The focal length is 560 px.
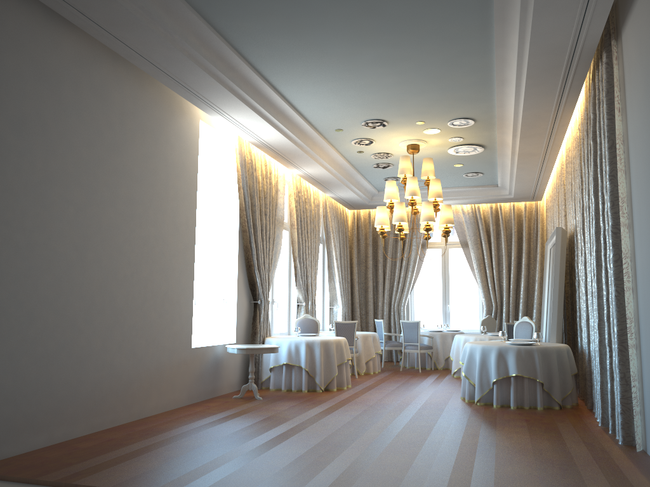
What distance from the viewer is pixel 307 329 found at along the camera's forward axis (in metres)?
10.9

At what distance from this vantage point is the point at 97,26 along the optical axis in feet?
18.2

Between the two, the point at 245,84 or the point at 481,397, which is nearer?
the point at 245,84

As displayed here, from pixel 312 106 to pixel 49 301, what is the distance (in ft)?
15.3

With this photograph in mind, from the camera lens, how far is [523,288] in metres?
13.8

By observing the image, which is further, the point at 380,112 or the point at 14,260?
the point at 380,112

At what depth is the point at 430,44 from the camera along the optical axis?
6407 millimetres

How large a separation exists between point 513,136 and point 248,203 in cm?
445

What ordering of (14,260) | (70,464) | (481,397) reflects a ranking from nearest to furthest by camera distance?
(70,464)
(14,260)
(481,397)

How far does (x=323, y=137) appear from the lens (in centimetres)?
986

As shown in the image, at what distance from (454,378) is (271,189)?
512cm

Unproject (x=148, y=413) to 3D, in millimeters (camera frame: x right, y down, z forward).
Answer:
(-2145, 2060, 6830)

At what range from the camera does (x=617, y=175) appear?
5.60 m

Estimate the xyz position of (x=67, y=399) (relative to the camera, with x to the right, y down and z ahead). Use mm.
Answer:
(-2548, 1549, 5572)

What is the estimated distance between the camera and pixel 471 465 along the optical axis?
4.77 m

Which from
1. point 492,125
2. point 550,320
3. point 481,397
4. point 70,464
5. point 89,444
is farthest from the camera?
point 550,320

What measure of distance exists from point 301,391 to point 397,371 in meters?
3.79

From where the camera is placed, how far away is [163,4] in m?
5.49

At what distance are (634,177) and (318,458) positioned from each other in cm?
396

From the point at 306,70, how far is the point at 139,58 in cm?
204

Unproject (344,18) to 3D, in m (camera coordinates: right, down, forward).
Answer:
(0.20, -2.35, 5.86)

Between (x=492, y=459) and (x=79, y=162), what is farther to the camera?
(x=79, y=162)

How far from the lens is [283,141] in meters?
9.27
